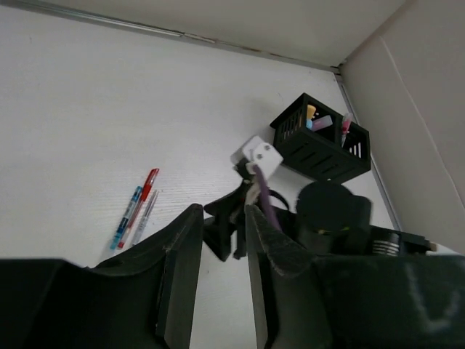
### Would translating the gripper in the image's +x direction increase its horizontal distance from the red pen @ 150,178?
[a] Yes [b] No
[a] Yes

### From the blue pen @ 133,203 to the red pen @ 150,178: what is the 3D move in camera-relative left/right, up/down and forward/back?
[a] right by 19 mm; up by 40 mm; forward by 32 mm [b] right by 19 mm; down by 40 mm; forward by 32 mm
[a] right by 19 mm; up by 40 mm; forward by 32 mm

